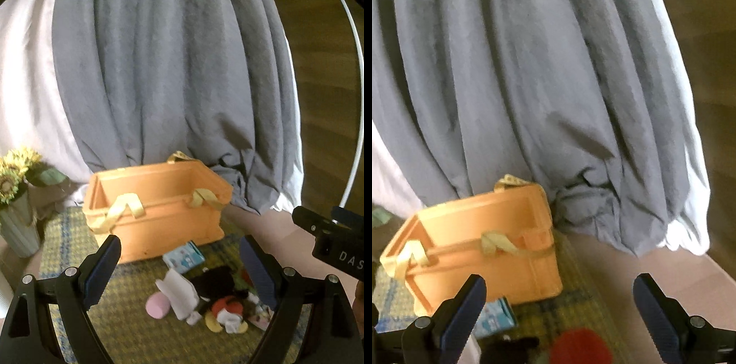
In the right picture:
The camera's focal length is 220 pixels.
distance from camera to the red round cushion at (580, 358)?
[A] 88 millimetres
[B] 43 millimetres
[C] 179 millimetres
[C] 179 millimetres
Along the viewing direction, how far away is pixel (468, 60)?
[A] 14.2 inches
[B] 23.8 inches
[A] 14.2 inches
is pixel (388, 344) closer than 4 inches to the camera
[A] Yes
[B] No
[A] Yes
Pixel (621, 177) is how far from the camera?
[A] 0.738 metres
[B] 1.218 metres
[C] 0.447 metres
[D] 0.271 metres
[C] 0.447 metres
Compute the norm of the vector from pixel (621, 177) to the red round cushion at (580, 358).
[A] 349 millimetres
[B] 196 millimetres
[A] 349 millimetres
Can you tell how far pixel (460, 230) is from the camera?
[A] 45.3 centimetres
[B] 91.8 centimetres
[A] 45.3 centimetres
